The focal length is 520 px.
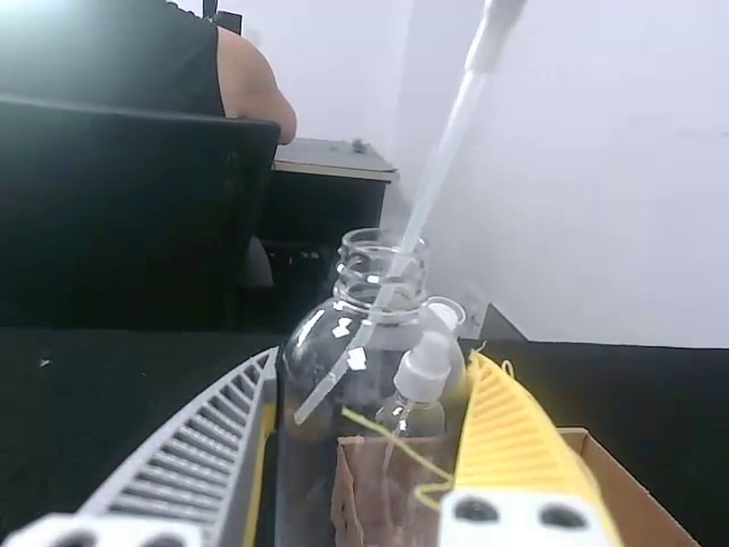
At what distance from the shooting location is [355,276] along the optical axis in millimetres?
115

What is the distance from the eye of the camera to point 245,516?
0.299ft

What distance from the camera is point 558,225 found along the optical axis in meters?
1.26

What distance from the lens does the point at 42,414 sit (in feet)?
1.20

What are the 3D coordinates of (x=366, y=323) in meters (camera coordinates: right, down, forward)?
(0.003, 0.012, 0.113)

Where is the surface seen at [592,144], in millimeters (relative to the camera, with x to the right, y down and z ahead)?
(534, -273, 1152)

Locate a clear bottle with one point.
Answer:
(333, 362)

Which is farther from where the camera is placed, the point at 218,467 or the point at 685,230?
the point at 685,230

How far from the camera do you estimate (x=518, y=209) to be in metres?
1.43

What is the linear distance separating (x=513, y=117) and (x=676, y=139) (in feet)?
1.89

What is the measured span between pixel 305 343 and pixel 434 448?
1.43 inches

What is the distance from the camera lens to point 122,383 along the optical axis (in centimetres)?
41.2

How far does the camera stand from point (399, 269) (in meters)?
0.11

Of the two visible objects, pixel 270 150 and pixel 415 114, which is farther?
pixel 415 114

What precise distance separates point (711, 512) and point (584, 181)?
93.5 centimetres

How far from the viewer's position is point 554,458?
0.09 m

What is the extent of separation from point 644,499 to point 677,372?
360mm

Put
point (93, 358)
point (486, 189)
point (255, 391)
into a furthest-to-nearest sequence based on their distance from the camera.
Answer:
point (486, 189), point (93, 358), point (255, 391)
